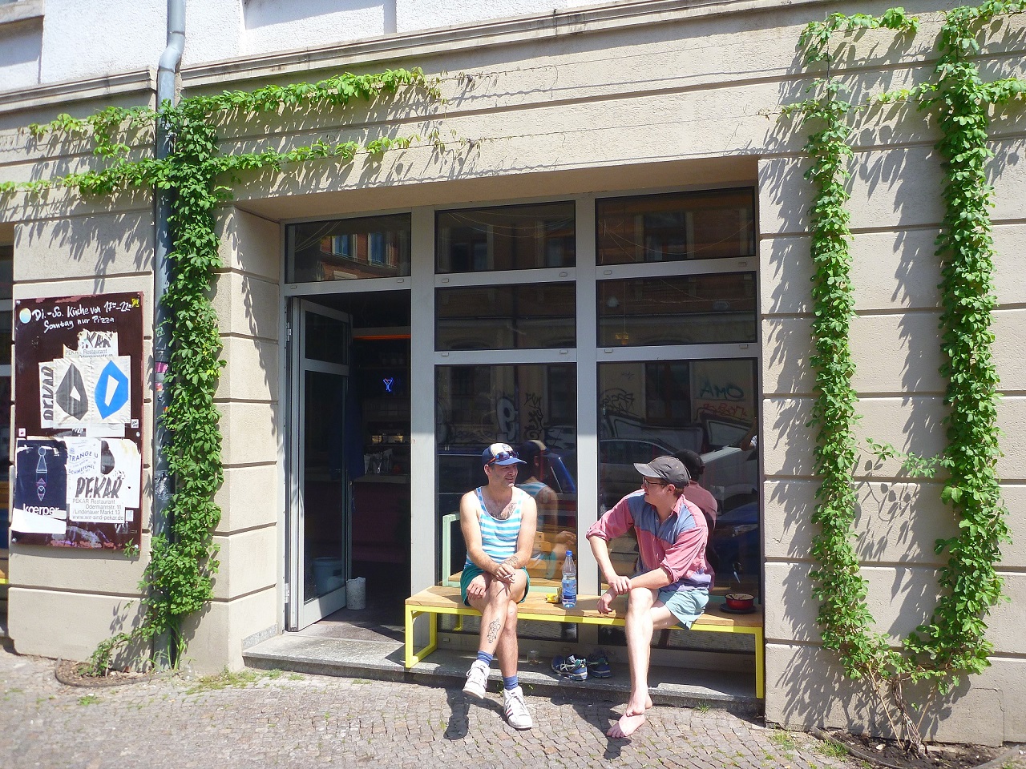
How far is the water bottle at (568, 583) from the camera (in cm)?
454.3
